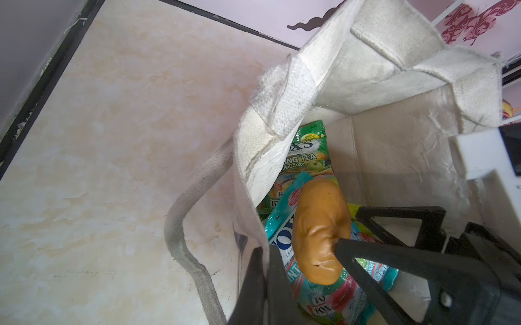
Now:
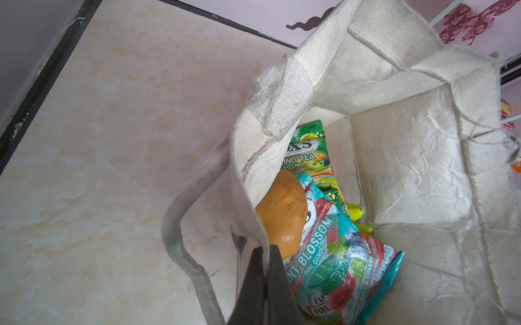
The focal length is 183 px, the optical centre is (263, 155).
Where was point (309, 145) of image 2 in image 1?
[310, 144]
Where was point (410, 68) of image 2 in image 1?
[412, 68]
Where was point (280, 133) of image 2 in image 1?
[283, 133]
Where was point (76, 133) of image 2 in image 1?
[79, 133]
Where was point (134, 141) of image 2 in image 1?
[136, 140]
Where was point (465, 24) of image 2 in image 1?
[466, 24]
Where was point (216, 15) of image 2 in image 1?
[217, 16]
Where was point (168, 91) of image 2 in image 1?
[170, 91]
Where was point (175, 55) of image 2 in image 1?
[176, 55]
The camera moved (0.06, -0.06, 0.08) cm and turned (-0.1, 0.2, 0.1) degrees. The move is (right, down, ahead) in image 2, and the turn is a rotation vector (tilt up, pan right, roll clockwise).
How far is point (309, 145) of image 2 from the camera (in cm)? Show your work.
In image 1: (310, 144)
Lens distortion: small
Without the rotation = (310, 144) rotated by (0.1, -0.2, -0.1) degrees = (309, 144)
Disparity in y = 144 - 145 = -1 px, too small to triangulate
Depth by eye ≈ 30.2 cm
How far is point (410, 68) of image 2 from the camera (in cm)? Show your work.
In image 1: (412, 68)
Lens distortion: small, but non-square pixels can throw off triangulation
Depth by eye ≈ 14.6 cm
